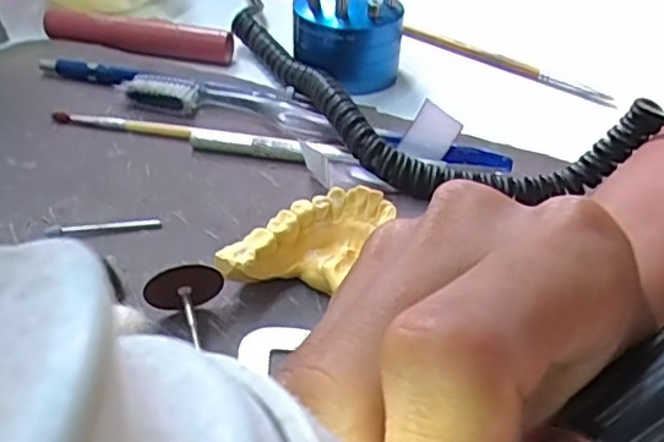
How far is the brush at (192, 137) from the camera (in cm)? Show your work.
Edge pixels: (52, 119), (302, 152)
Physical size across the view ≈ 11.5 cm
Size in the image = √((302 - 52)² + (152 - 119)²) = 252 px
Focal length ≈ 690 px
Distance from the camera = focal length · physical size / size in the image = 690 · 11.5 / 252 = 31.5 cm
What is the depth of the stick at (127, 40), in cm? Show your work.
Edge pixels: (43, 22), (233, 49)
Physical size across the view ≈ 10.7 cm
Size in the image = √((233 - 43)² + (49 - 22)²) = 192 px
Distance from the camera = focal length · physical size / size in the image = 690 · 10.7 / 192 = 38.5 cm
